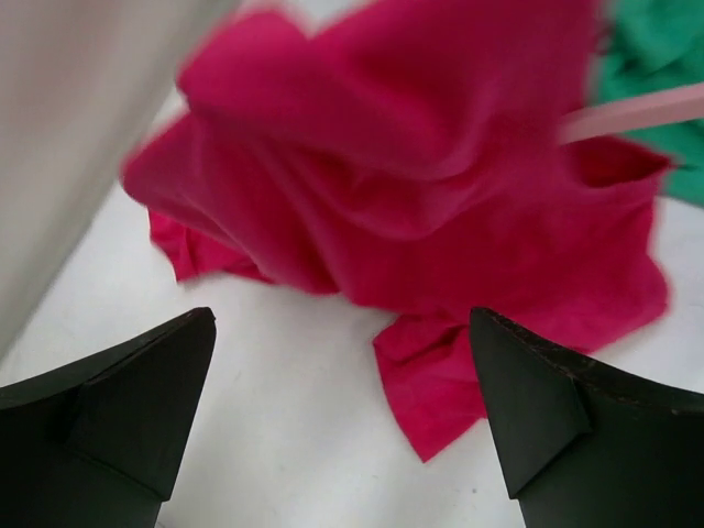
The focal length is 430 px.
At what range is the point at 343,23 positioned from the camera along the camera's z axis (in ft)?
0.399

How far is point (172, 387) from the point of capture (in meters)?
0.119

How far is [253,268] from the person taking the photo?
400 millimetres

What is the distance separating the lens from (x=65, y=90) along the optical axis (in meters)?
0.434

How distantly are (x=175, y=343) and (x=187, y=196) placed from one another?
0.090m

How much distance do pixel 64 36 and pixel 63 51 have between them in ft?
0.043

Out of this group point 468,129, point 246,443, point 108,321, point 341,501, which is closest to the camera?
point 468,129

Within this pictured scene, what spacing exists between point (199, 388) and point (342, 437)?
0.227 m

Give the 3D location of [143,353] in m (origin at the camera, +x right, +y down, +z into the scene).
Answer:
(-0.051, 0.020, 0.103)

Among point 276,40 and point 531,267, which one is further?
point 531,267

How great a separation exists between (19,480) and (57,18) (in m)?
0.480

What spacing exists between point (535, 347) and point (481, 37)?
0.086 metres

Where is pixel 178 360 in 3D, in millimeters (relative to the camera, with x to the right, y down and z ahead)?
(-51, 26, 123)

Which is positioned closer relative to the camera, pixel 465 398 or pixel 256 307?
pixel 465 398

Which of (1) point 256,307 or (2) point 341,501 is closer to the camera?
(2) point 341,501

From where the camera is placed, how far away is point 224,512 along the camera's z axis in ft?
1.194

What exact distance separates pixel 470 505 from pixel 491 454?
0.038 meters

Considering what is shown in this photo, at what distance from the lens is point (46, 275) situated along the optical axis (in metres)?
0.510

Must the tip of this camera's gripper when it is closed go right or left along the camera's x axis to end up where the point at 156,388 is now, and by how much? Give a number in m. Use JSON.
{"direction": "left", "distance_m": 0.045}

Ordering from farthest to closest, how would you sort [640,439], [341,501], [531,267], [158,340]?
[341,501], [531,267], [158,340], [640,439]

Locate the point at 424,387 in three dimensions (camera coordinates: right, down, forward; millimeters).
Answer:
(49, 83, 303)

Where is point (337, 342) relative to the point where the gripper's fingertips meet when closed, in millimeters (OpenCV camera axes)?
(-9, 44, 209)

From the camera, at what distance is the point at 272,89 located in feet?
0.430

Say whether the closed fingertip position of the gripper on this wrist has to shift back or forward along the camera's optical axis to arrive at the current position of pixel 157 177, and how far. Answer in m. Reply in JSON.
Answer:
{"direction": "forward", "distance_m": 0.037}

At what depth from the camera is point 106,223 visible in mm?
491

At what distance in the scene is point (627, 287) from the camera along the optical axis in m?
0.272

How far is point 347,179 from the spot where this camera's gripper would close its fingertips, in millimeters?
60
